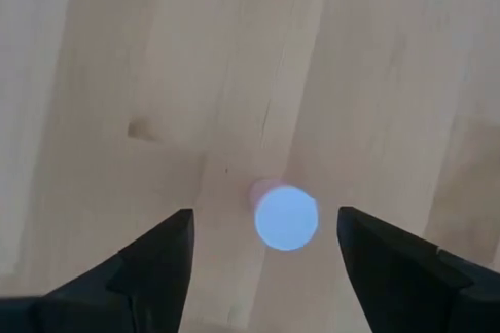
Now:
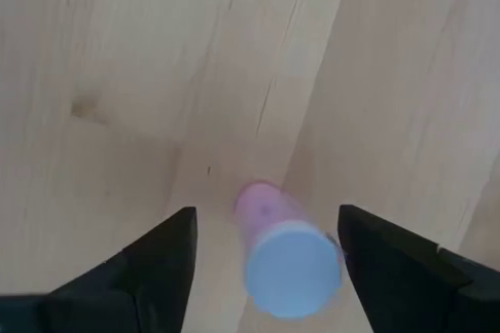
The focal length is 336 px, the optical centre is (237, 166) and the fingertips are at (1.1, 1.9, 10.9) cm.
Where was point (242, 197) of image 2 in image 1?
[251, 190]
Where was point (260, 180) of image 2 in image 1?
[265, 176]
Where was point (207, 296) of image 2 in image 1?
[227, 270]
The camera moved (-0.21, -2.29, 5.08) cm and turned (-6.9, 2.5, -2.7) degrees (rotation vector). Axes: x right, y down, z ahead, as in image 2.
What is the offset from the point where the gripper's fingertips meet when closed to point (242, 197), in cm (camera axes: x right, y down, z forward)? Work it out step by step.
Same point in image 1: (251, 190)
Lens distortion: small
Corrected for the turn = (251, 190) rotated by (6.9, -2.5, 2.7) degrees = (236, 150)
Disparity in y = 150 - 197 = -47 px
Pixels from centre = 150 - 166 = -16 px
Depth = (focal length * move down - pixels from centre * move ahead) / disparity = (336 * (-2.29) - (-16) * 5.08) / (-47) = (-769.44 - (-81.28)) / (-47) = -688.16 / (-47) = 14.6 cm
Right of the camera = (x - centre x) * depth / focal length = (242 - 237) * 14.6 / 336 = 0.2 cm
Down from the camera = (y - centre y) * depth / focal length = (197 - 166) * 14.6 / 336 = 1.3 cm
From the fingertips = (right, down, depth) - fingertips = (0.2, 1.3, 14.6) - (1.1, 1.9, 10.9) = (-0.9, -0.6, 3.7) cm
Is that point where the fingertips would close? no
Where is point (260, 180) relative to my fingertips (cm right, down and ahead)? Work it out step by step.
Same point in image 1: (265, 176)
Lens distortion: small
Corrected for the turn = (265, 176) rotated by (6.9, -2.5, 2.7) degrees = (251, 136)
Disparity in y = 136 - 180 = -44 px
Pixels from centre = 136 - 166 = -30 px
Depth = (focal length * move down - pixels from centre * move ahead) / disparity = (336 * (-2.29) - (-30) * 5.08) / (-44) = (-769.44 - (-152.4)) / (-44) = -617.04 / (-44) = 14.0 cm
Right of the camera = (x - centre x) * depth / focal length = (260 - 237) * 14.0 / 336 = 1.0 cm
Down from the camera = (y - centre y) * depth / focal length = (180 - 166) * 14.0 / 336 = 0.6 cm
From the fingertips = (right, down, depth) - fingertips = (1.0, 0.6, 14.0) - (1.1, 1.9, 10.9) = (-0.1, -1.3, 3.1) cm
Is that point where the fingertips would close? no
